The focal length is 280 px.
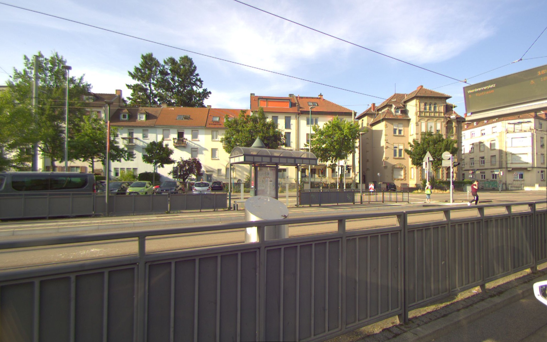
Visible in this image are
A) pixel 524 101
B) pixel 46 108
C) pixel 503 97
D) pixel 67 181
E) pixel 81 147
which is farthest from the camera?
pixel 46 108

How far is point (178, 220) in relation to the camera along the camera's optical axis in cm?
1012

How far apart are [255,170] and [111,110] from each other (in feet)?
142

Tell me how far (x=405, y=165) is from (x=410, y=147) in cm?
734

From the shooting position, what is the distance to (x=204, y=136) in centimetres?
4672

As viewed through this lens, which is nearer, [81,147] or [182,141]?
[81,147]

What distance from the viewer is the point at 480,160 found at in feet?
218

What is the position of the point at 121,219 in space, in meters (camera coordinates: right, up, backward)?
(-5.26, -1.50, -9.57)

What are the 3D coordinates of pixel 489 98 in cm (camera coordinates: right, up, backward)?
(469, 158, -616)

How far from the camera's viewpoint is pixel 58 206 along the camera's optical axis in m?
10.7

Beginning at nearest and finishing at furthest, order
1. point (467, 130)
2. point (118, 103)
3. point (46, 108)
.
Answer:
point (46, 108) → point (118, 103) → point (467, 130)

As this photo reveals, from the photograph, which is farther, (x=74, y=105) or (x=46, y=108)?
(x=74, y=105)

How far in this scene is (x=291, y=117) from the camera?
158 feet

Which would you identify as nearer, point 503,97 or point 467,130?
point 503,97

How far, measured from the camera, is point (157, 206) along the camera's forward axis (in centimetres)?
1243

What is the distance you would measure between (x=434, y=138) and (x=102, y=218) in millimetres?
42356

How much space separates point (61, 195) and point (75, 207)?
0.64m

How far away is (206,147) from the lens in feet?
153

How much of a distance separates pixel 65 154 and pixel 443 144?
42956 mm

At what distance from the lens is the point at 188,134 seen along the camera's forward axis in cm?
4649

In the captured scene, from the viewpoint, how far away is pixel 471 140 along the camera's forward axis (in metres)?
68.6

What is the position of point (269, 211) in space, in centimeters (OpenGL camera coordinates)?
(-29, -160, -1229)

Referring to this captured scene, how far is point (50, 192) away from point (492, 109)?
50.1ft
